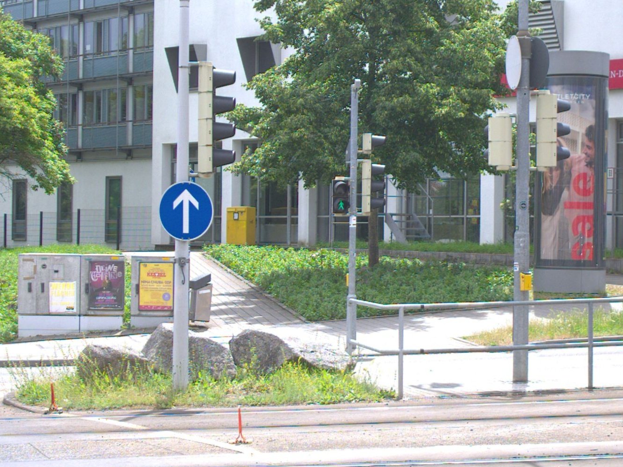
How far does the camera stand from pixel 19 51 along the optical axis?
5408 cm

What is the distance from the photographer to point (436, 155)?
32.8m

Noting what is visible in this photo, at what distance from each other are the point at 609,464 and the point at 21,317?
837 inches

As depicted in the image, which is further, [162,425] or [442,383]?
[442,383]

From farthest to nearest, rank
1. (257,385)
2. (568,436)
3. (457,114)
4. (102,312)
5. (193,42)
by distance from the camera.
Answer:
(193,42)
(457,114)
(102,312)
(257,385)
(568,436)

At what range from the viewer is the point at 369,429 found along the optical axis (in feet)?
45.3

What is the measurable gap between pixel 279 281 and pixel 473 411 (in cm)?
1979

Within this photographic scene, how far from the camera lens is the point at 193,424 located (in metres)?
14.8

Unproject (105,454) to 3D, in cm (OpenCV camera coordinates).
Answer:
(-161, 172, 1260)

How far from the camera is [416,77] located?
3249 centimetres

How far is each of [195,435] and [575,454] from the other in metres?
3.47

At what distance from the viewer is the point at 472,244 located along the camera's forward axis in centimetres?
4195

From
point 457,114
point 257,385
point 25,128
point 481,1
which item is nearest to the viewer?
point 257,385

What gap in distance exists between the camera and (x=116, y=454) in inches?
496

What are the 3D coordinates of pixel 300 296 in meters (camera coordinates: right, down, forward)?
(-0.22, 1.28, 32.67)

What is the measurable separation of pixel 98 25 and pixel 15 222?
1110 cm

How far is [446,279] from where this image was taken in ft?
109

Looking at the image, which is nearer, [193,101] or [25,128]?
[25,128]

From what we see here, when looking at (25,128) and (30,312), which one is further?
(25,128)

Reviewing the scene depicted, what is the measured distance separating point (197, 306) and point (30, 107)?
18.8 meters

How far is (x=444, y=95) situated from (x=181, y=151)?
78.5 feet

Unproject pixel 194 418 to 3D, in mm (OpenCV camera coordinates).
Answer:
(-1121, 1763, 15402)

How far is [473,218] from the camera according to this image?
1774 inches
